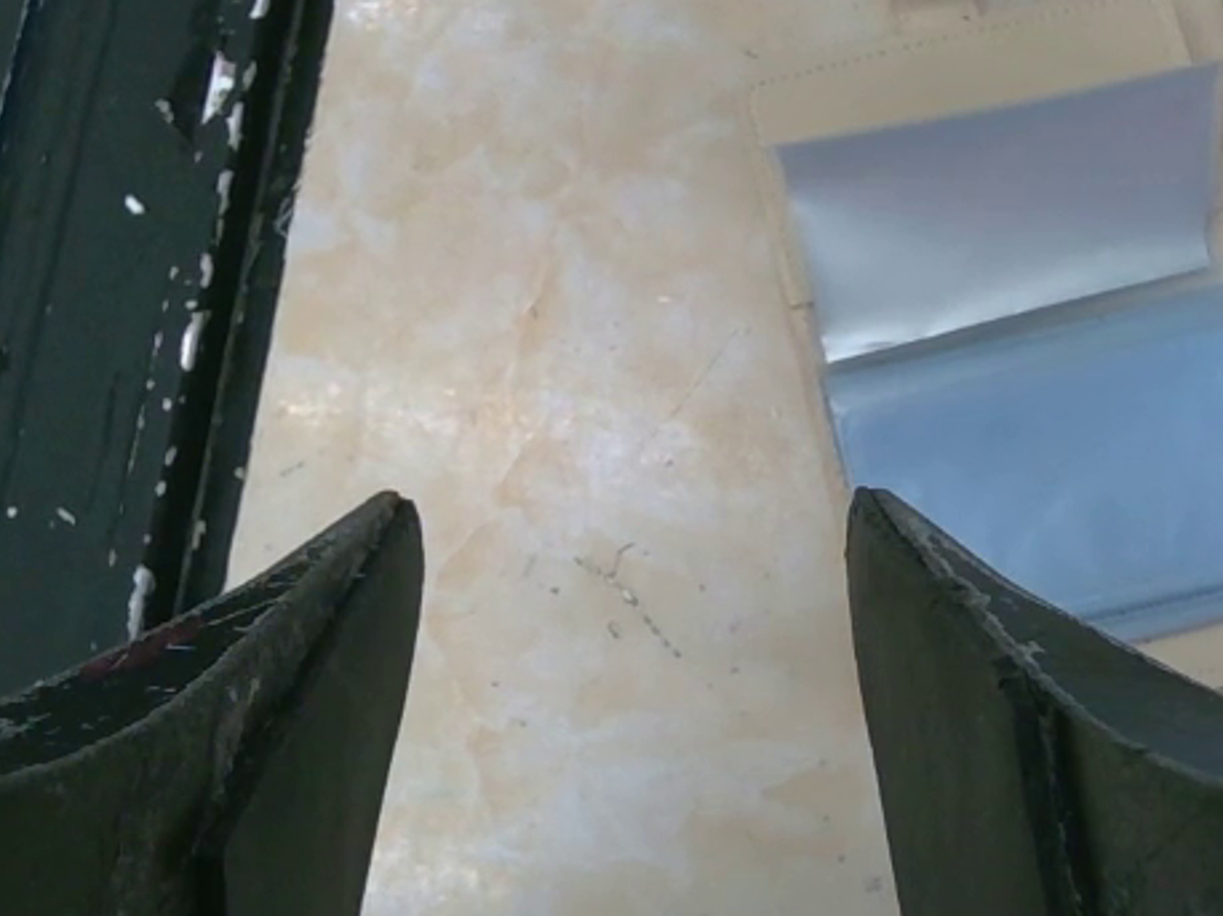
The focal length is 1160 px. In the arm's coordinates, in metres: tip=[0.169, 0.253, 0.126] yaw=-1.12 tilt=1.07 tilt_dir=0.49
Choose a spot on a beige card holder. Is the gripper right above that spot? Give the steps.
Beige card holder: pixel (965, 62)
Going straight down, the gripper lands at: (672, 556)
Offset right in the image ≈ 0.070 m
Offset up in the image ≈ 0.117 m
Image right, in the arm's axes = (cos(yaw), sin(yaw)) = (cos(-1.12), sin(-1.12)) = (0.436, -0.900)
Image up, in the arm's axes = (-sin(yaw), cos(yaw)) = (0.900, 0.436)
Move = offset right × image right + offset up × image up = 0.070 × (0.436, -0.900) + 0.117 × (0.900, 0.436) = (0.136, -0.012) m
New position = tip + move = (0.169, 0.253) + (0.136, -0.012) = (0.305, 0.241) m
Distance to move = √(0.136² + (-0.012)²) = 0.137 m
Lined up (within 0.02 m)? 0.137 ≥ 0.02, so no
